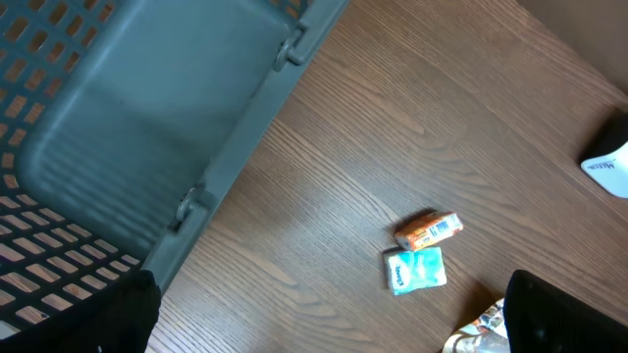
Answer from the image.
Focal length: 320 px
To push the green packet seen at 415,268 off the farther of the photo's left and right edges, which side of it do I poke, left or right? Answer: right
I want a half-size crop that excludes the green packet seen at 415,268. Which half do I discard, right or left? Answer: right
